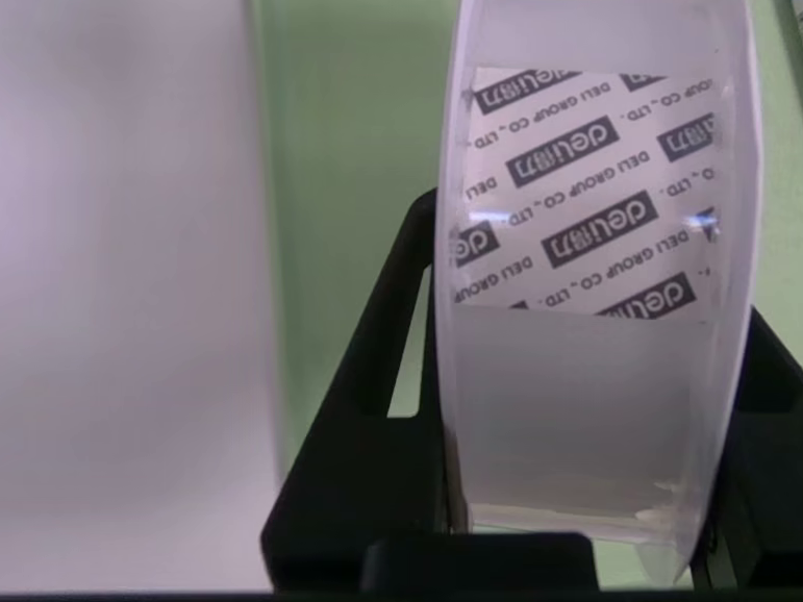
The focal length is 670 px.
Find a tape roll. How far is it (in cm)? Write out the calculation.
Position in the image: (602, 164)
Endpoints: (437, 243), (753, 262)
Apparent size = sqrt((753 - 437)^2 + (262 - 243)^2) = 317 px
Real size: about 5.7 cm
Depth = focal length * real size / apparent size = 670 * 5.7 / 317 = 12.0 cm
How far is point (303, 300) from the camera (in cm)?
21.5
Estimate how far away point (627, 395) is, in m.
0.122
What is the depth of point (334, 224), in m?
0.218
